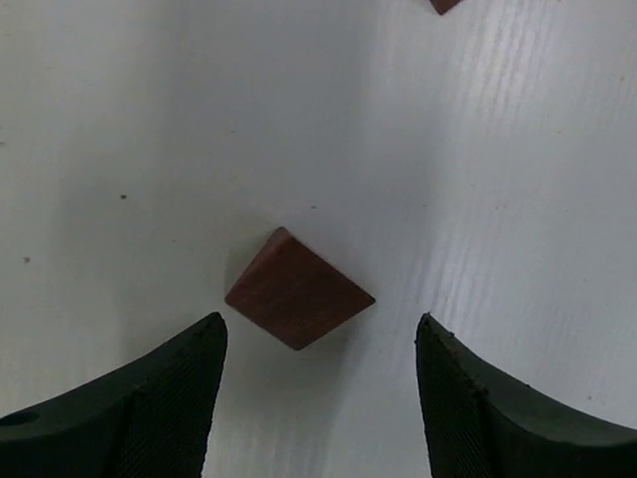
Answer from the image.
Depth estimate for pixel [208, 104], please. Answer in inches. 6.0 inches
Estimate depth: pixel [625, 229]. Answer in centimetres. 17.9 centimetres
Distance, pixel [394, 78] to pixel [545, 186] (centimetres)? 6.3 centimetres
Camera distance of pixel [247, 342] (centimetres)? 16.2 centimetres
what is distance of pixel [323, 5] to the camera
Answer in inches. 6.1 inches
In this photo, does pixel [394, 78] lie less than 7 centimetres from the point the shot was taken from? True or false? False
